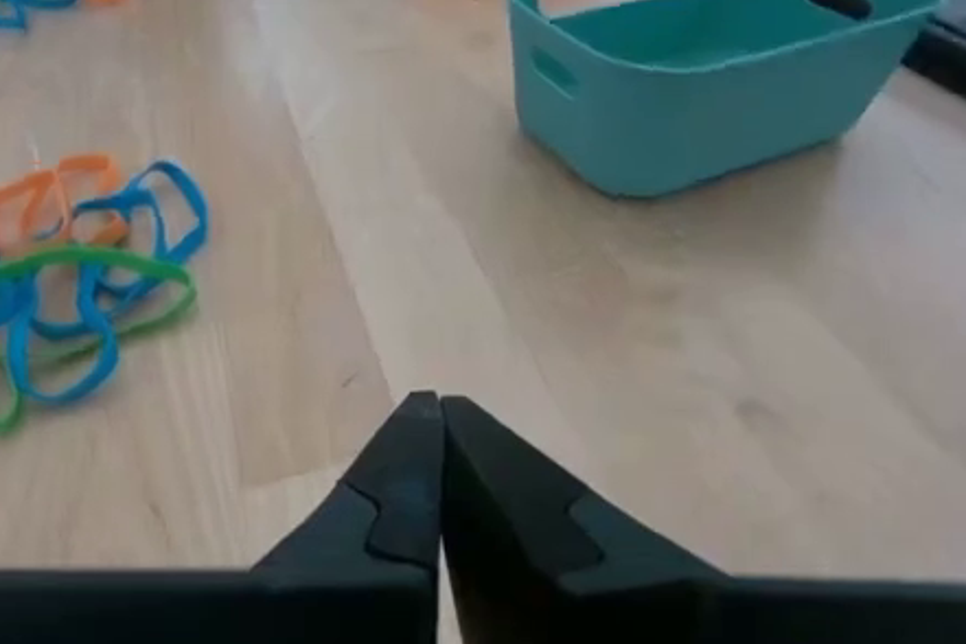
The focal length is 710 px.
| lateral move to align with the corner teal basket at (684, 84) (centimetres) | right by 9 |
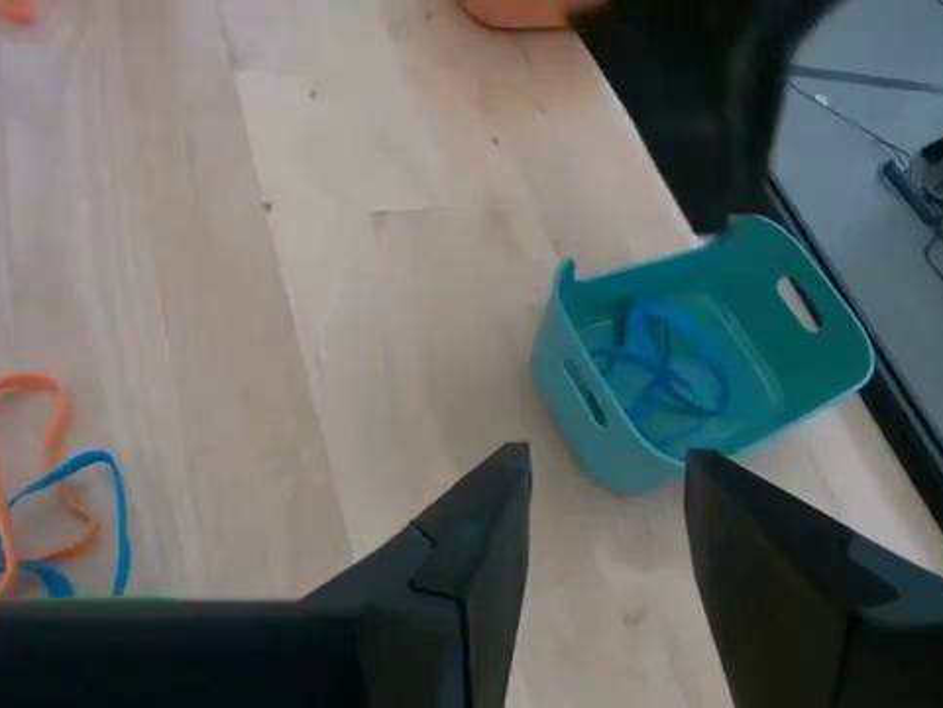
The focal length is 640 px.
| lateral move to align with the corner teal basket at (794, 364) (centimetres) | right by 12 |
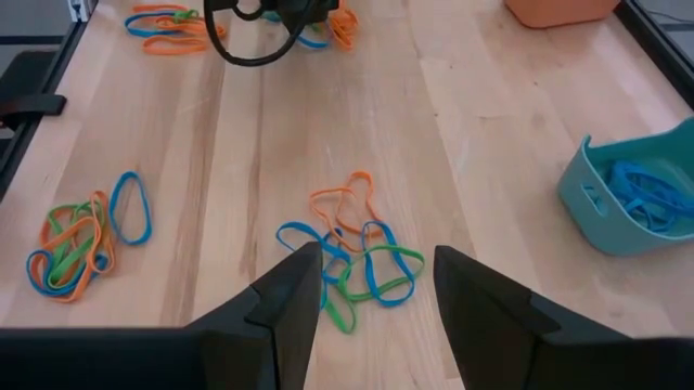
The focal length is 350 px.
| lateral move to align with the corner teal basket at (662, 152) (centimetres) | right by 30 |
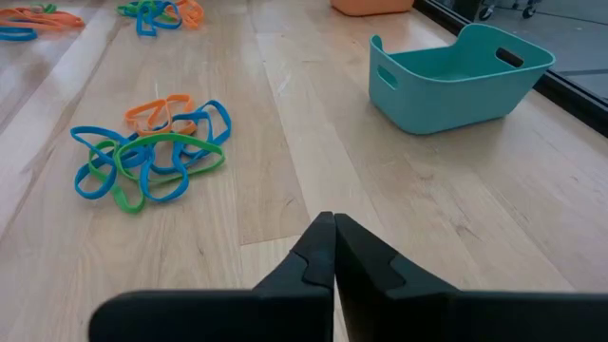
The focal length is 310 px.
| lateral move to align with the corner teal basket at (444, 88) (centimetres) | right by 9 |
